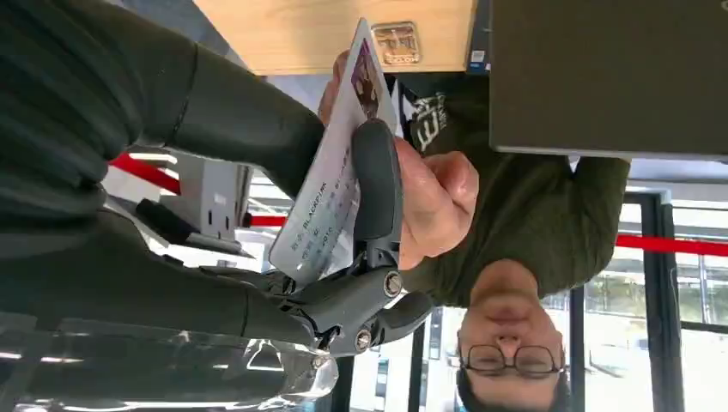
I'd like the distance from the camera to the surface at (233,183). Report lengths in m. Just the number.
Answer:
1.32
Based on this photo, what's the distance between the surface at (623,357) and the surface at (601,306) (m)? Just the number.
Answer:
0.36
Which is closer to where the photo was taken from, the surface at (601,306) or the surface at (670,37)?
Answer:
surface at (670,37)
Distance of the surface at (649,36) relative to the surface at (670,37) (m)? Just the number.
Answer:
0.01
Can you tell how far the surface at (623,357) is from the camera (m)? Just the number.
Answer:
2.61
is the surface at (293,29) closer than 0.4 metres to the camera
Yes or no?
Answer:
No.
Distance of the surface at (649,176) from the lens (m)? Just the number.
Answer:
2.75
